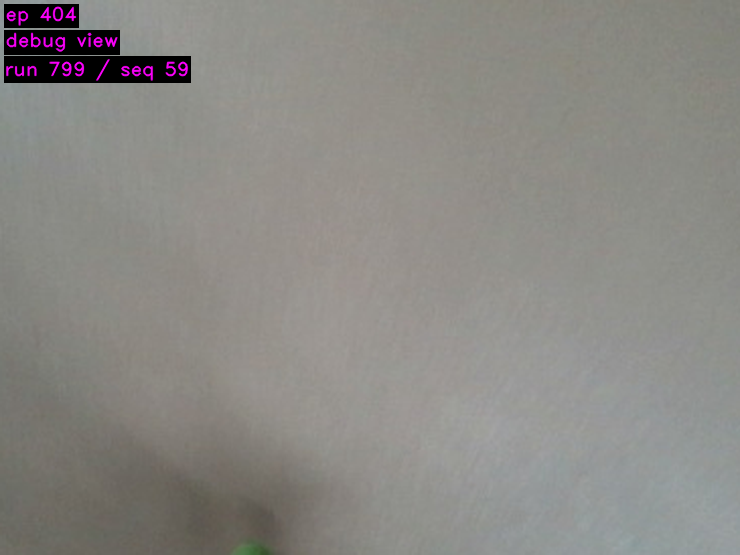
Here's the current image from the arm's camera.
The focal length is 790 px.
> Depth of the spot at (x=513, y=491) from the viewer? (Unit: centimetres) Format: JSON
{"estimate_cm": 17.6}
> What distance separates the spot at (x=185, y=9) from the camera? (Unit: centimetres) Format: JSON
{"estimate_cm": 16.6}
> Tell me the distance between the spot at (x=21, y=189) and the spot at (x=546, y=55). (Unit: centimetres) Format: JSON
{"estimate_cm": 11.5}
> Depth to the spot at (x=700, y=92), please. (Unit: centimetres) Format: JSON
{"estimate_cm": 18.4}
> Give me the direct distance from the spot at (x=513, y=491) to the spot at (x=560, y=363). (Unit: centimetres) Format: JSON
{"estimate_cm": 3.0}
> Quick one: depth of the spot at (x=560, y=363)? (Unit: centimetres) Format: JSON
{"estimate_cm": 17.8}
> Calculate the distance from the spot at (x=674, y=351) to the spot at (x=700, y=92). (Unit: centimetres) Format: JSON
{"estimate_cm": 5.7}
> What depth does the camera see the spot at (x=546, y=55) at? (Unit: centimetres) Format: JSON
{"estimate_cm": 17.9}
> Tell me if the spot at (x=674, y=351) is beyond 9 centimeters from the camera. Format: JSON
{"estimate": true}
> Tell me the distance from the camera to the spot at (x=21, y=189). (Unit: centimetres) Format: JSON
{"estimate_cm": 16.0}
